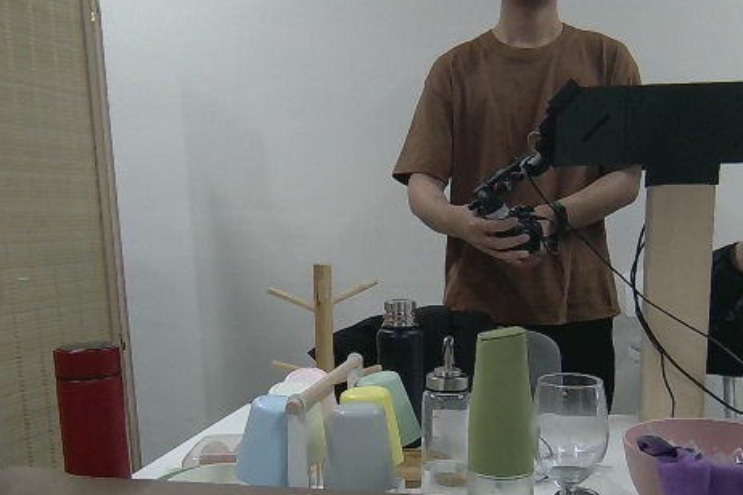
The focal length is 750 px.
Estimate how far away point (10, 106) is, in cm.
153.7
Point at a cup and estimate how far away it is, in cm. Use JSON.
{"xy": [361, 463], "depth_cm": 74.1}
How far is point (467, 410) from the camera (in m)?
0.87
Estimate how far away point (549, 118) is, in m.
1.19
